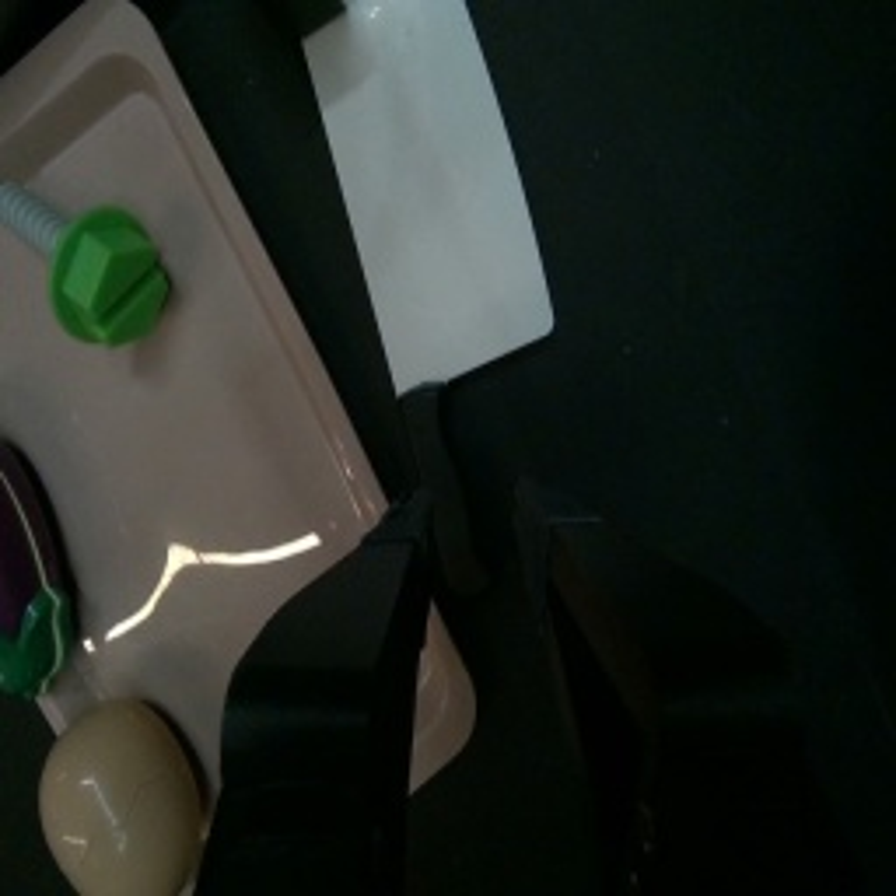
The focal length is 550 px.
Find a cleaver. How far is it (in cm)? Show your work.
Position in the image: (439, 194)
Edge pixels: (349, 205), (511, 161)
Apparent span = √((511 - 349)² + (205 - 161)²) = 168 px
True span ≈ 5.6 cm
Distance from the camera = focal length · true span / apparent span = 550 · 5.6 / 168 = 18.3 cm
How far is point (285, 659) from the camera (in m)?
0.077
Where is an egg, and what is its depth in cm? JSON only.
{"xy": [113, 799], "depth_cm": 17.6}
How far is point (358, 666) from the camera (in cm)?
7.6
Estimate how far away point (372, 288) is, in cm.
18.9
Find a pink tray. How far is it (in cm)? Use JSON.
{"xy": [246, 386], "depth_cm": 19.5}
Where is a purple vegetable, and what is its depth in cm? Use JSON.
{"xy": [22, 561], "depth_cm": 19.1}
